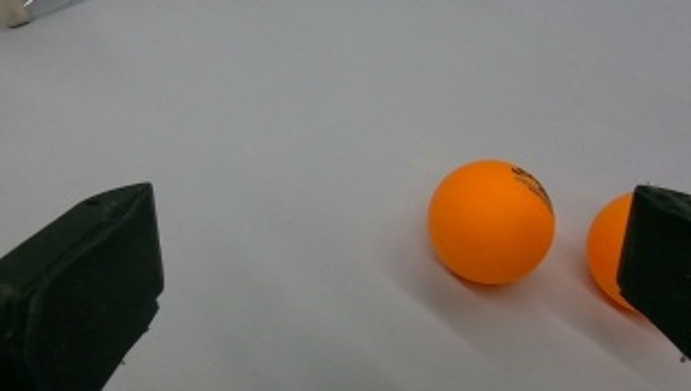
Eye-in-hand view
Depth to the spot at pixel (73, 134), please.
Close to 20.4 centimeters.
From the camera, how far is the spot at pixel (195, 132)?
Its depth is about 20.7 centimeters.
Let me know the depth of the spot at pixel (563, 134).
21.2 centimeters, roughly.
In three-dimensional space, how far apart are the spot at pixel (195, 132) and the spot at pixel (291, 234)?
approx 7.0 centimeters
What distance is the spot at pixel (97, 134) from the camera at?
Approximately 20.4 centimeters.
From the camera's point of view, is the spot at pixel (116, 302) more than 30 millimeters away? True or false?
True
